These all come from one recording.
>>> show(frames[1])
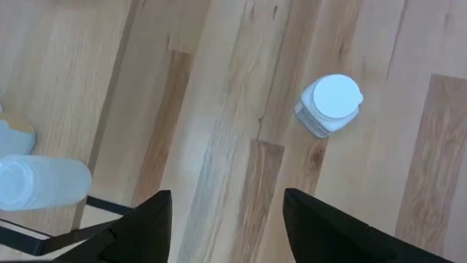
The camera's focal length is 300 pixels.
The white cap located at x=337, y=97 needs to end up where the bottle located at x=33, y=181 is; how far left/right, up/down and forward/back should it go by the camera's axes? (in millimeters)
Left 219 mm, down 65 mm, back 84 mm.
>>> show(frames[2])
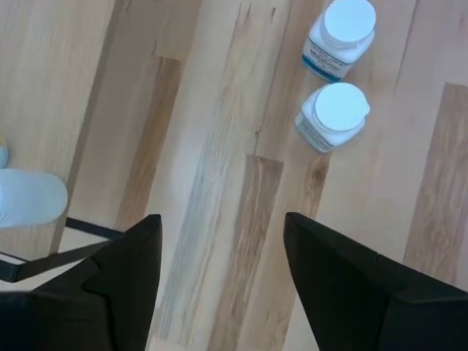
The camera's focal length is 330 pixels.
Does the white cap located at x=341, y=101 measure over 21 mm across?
Yes.
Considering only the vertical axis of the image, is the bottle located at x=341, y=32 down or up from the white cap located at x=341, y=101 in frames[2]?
Up.
